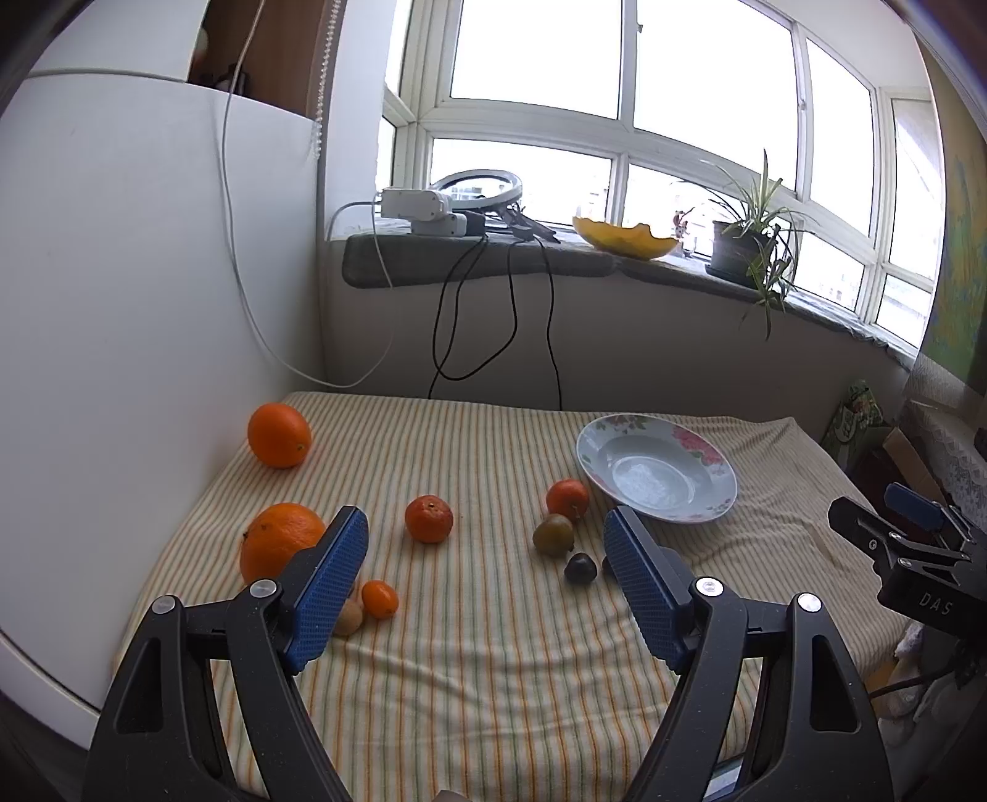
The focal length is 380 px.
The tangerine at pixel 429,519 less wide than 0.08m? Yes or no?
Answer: Yes.
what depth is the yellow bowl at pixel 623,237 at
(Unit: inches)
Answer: About 20.5in.
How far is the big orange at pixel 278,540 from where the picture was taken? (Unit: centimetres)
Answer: About 19.9cm.
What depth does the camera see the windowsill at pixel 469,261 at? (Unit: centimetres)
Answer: About 53.3cm.
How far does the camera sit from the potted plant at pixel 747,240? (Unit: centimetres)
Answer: About 49.6cm.
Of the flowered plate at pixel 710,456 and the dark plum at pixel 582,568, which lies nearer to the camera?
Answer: The dark plum.
